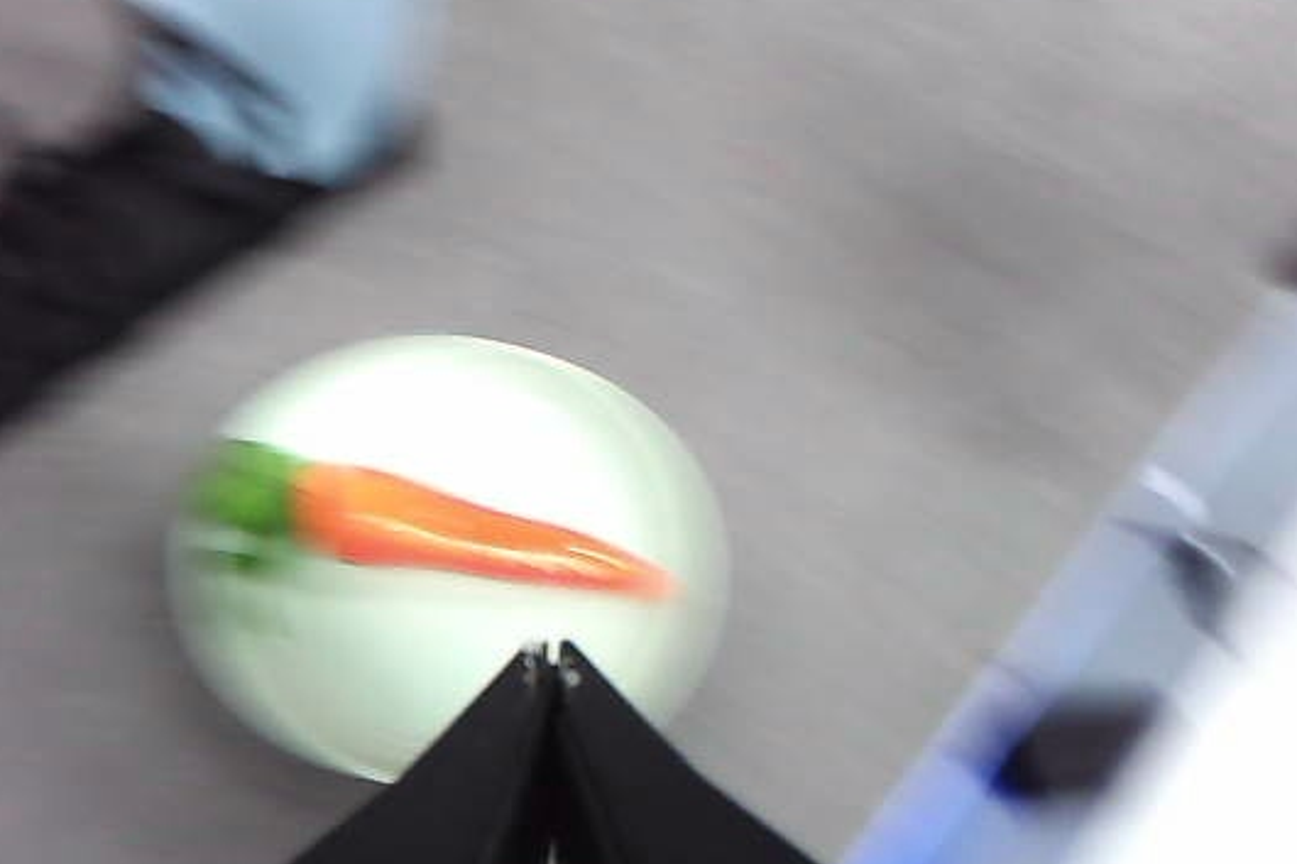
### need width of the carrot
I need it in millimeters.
33 millimeters.

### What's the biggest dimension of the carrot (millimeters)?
218 millimeters.

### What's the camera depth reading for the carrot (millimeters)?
451 millimeters.

